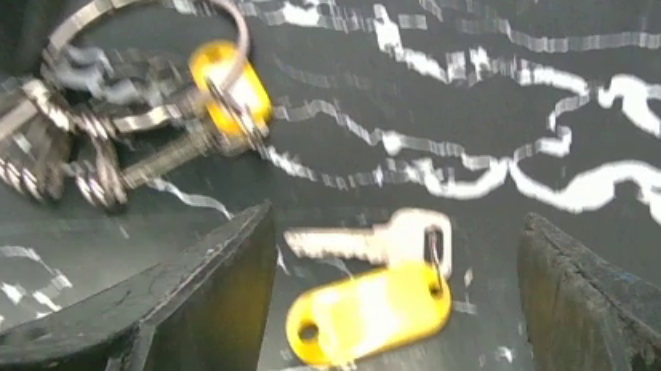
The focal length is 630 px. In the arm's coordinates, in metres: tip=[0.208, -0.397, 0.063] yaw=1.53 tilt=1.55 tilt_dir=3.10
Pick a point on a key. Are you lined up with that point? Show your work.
Key: at (416, 235)
Where the gripper would land if lowered vertically: (392, 302)
Error right in the image ≈ 0.007 m
Error up in the image ≈ 0.024 m
Image right, in the arm's axes = (cos(yaw), sin(yaw)) = (cos(1.53), sin(1.53)) = (0.041, 0.999)
Image up, in the arm's axes = (-sin(yaw), cos(yaw)) = (-0.999, 0.041)
Move = error right × image right + error up × image up = 0.007 × (0.041, 0.999) + 0.024 × (-0.999, 0.041) = (-0.024, 0.008) m
Target = tip + move = (0.208, -0.397) + (-0.024, 0.008) = (0.184, -0.389) m
Length of the move = √((-0.024)² + 0.008²) = 0.025 m
Lined up (within 0.02 m)? 0.025 ≥ 0.02, so no
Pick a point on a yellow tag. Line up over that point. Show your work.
Yellow tag: at (346, 320)
Where the gripper would land if lowered vertically: (392, 302)
Error right in the image ≈ -0.014 m
Error up in the image ≈ -0.006 m
Image right, in the arm's axes = (cos(yaw), sin(yaw)) = (cos(1.53), sin(1.53)) = (0.041, 0.999)
Image up, in the arm's axes = (-sin(yaw), cos(yaw)) = (-0.999, 0.041)
Move = error right × image right + error up × image up = -0.014 × (0.041, 0.999) + (-0.006) × (-0.999, 0.041) = (0.005, -0.014) m
Target = tip + move = (0.208, -0.397) + (0.005, -0.014) = (0.213, -0.411) m
Length of the move = √(0.005² + (-0.014)²) = 0.015 m
Lined up before moving (within 0.02 m)? 0.015 < 0.02, so yes
